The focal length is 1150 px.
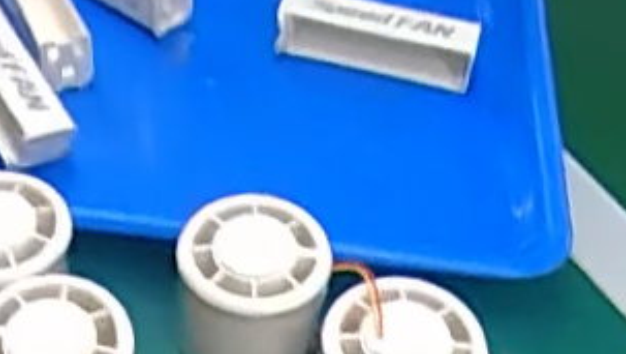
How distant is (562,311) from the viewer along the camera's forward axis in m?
0.481

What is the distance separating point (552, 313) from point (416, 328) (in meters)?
0.095

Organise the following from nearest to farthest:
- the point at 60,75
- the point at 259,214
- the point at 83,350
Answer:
the point at 83,350 < the point at 259,214 < the point at 60,75

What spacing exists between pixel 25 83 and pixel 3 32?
0.043m

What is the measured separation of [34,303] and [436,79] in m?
0.264

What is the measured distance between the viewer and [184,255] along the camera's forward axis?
1.402ft

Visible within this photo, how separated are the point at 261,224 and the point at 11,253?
0.095 meters

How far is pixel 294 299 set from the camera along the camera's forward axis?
42.0cm

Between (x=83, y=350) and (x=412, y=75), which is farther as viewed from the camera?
(x=412, y=75)

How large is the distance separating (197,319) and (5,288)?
8.6cm

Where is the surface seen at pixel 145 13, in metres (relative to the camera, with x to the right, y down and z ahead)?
(-0.087, -0.085, 0.596)

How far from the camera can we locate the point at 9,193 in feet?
1.444

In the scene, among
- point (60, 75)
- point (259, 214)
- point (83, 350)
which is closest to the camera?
point (83, 350)

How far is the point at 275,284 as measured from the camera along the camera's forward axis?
0.420m

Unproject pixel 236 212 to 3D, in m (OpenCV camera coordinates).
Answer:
(-0.029, 0.014, 0.443)

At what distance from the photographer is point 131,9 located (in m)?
0.591

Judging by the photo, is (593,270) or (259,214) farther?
(593,270)

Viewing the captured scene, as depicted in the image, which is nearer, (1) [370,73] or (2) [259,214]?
(2) [259,214]

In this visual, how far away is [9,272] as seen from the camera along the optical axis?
0.414 metres

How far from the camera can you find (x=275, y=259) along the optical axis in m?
0.429

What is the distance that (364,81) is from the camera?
23.41 inches

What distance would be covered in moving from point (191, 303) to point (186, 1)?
0.196 meters

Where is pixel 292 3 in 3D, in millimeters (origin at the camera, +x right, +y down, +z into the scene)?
(-10, -87, 577)
